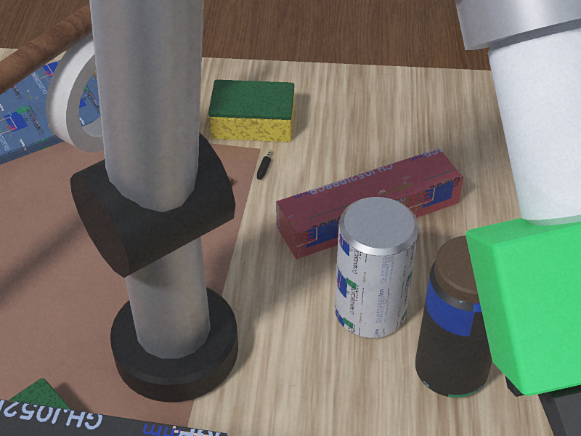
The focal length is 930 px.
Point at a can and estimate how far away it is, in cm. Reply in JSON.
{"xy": [375, 266], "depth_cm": 76.3}
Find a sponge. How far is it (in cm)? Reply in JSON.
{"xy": [252, 110], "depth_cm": 99.5}
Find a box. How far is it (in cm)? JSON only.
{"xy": [396, 181], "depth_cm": 92.3}
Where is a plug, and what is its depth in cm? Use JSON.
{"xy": [263, 166], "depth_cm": 98.0}
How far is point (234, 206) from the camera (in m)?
0.683
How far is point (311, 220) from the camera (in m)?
0.887
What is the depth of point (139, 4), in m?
0.491
